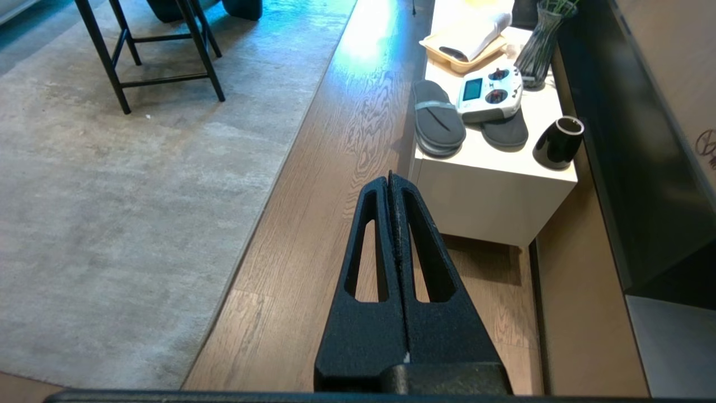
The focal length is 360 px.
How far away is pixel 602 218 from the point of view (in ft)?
2.573

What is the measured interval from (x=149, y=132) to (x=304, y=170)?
2.224 ft

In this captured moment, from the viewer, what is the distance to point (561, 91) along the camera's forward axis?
111.4 cm

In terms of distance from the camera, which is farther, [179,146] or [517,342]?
[179,146]

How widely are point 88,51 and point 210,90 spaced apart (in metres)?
0.756

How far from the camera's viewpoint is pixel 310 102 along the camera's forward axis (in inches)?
64.40

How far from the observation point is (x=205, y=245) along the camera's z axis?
3.816 feet

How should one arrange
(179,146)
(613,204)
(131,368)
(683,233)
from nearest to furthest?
(683,233) < (613,204) < (131,368) < (179,146)

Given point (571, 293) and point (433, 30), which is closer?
point (571, 293)

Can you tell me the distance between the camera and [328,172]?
138.5 centimetres

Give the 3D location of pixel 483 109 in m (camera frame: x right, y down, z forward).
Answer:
(0.315, -0.222, 0.896)

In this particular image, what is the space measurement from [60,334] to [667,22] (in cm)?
163.0

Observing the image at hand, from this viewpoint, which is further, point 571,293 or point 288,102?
point 288,102

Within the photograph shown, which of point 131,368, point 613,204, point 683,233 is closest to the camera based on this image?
point 683,233

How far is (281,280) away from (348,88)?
1.007 metres

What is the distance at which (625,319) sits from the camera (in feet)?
2.121

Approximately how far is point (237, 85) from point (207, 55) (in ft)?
0.755

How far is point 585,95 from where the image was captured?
38.15 inches

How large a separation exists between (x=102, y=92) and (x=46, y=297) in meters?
1.002

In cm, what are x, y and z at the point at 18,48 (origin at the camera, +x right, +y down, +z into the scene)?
(-171.8, -75.6, 182.2)

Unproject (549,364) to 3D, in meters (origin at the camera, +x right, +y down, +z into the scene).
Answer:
(0.494, 0.429, 0.911)

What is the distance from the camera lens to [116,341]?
0.970m

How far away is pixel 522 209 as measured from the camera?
0.954 meters
